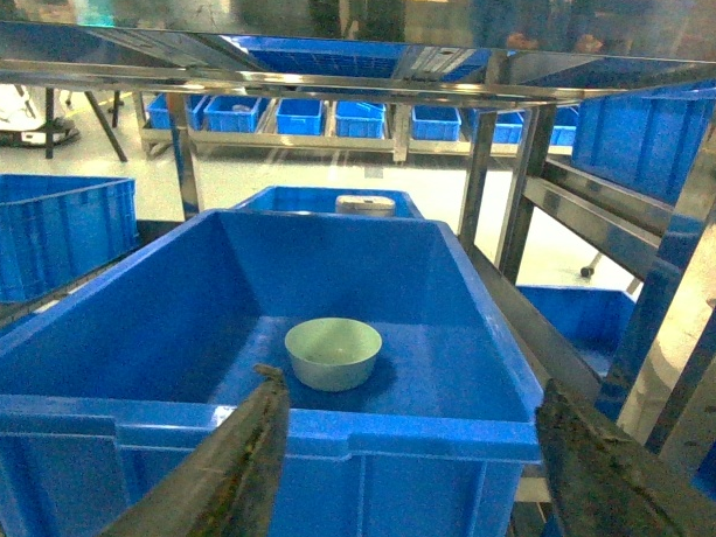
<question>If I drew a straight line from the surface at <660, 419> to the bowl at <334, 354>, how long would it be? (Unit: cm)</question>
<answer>37.8 cm or so.</answer>
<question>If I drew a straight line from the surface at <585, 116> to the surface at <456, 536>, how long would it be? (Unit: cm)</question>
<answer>100.0 cm or so.</answer>
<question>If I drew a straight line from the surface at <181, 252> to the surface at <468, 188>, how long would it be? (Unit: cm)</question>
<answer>68.5 cm or so.</answer>
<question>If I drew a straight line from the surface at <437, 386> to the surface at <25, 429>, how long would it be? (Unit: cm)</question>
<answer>42.0 cm or so.</answer>
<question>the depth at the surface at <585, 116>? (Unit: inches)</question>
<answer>Maybe 40.1 in.</answer>
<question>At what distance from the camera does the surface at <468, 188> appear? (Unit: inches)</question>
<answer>That's 41.2 in.</answer>
